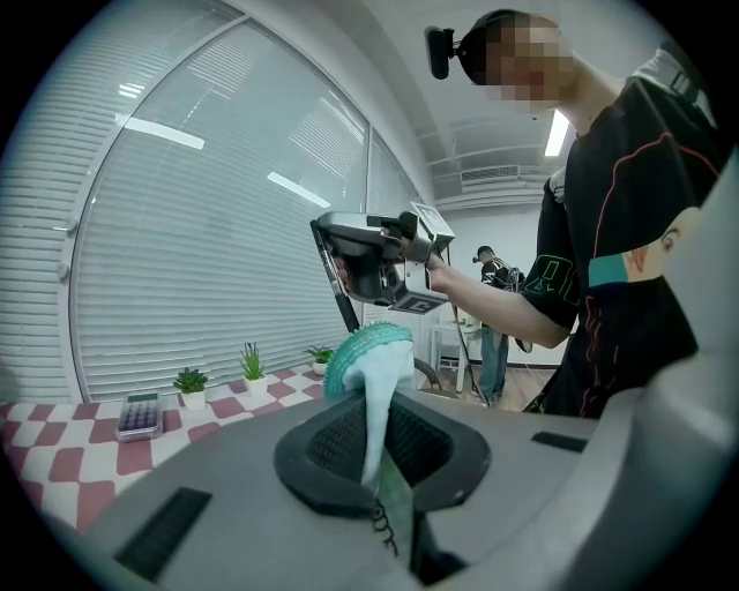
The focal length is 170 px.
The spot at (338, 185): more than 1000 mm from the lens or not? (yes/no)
no
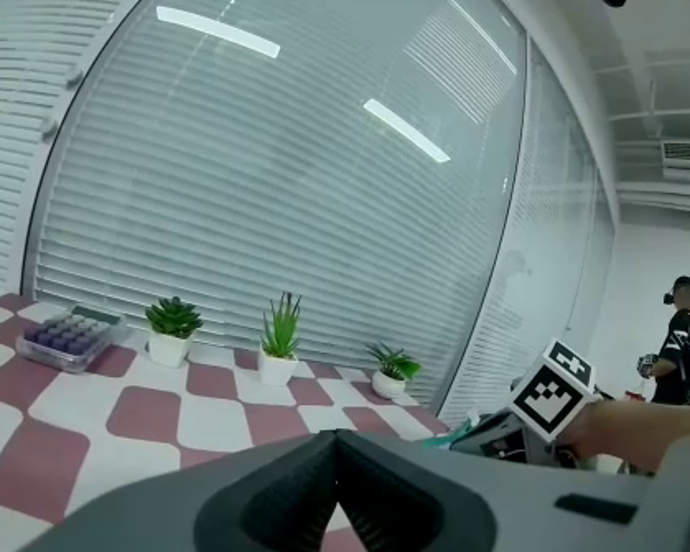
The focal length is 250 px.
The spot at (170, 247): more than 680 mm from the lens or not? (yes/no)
no
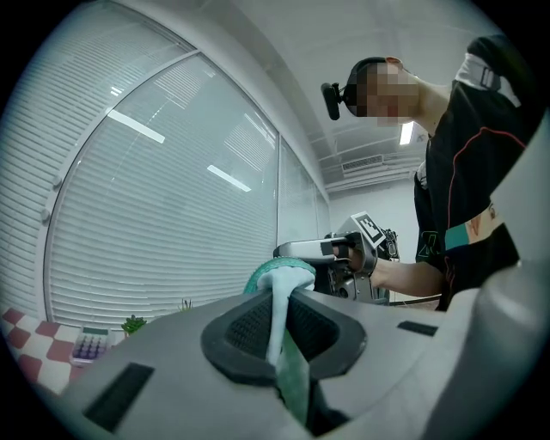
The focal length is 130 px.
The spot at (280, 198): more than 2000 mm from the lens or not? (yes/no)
no
